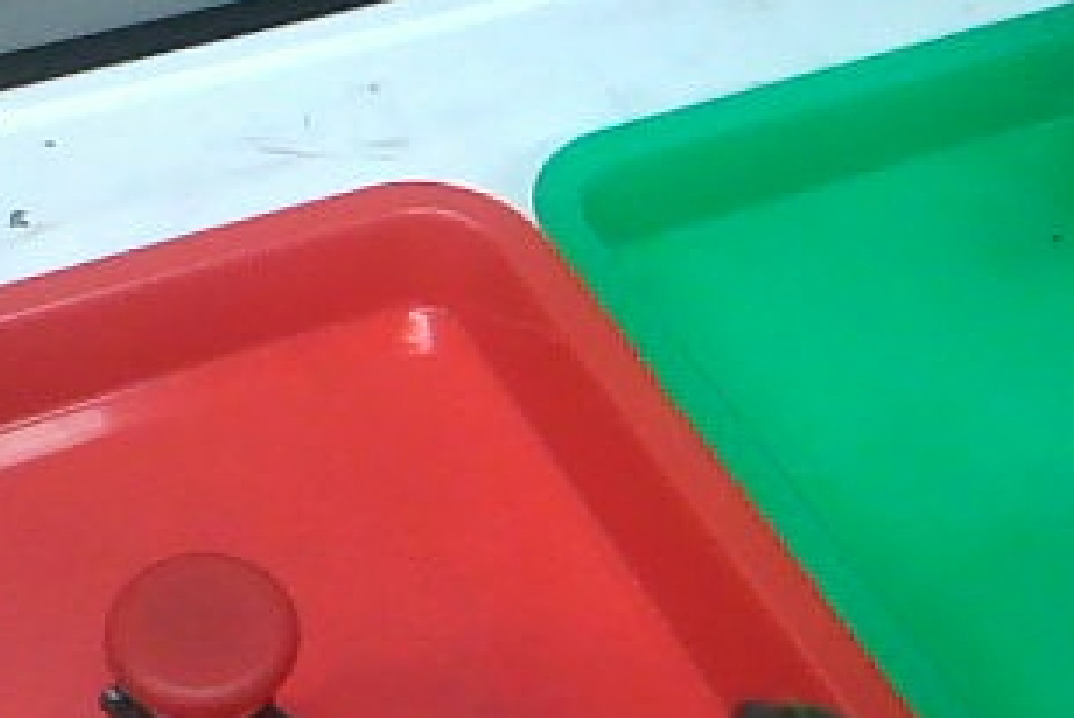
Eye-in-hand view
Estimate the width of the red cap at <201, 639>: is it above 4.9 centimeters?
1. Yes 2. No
2.
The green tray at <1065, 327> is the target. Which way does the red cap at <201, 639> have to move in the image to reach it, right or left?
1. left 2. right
2.
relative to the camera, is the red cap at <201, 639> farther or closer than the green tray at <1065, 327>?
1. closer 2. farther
1.
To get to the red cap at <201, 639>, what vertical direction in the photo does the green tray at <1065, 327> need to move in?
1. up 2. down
2.
